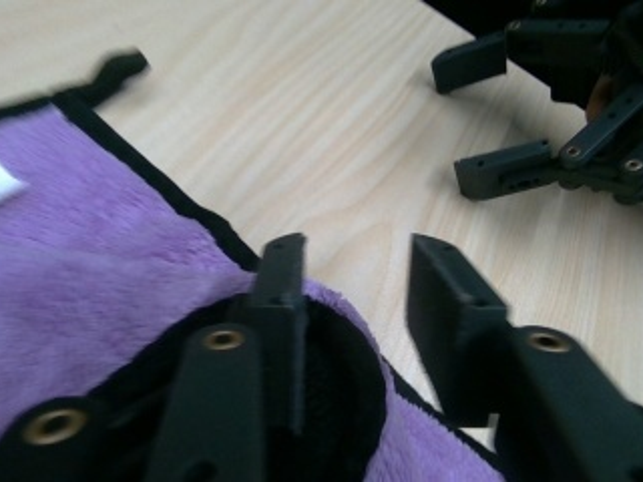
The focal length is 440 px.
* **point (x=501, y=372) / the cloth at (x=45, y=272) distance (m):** 0.105
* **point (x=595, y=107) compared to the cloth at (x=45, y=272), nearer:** cloth at (x=45, y=272)
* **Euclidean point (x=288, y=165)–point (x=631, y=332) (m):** 0.178
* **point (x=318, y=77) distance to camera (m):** 0.230
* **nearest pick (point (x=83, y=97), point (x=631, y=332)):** point (x=83, y=97)
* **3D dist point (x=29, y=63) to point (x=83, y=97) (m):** 0.029
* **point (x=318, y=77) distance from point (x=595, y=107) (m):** 0.141
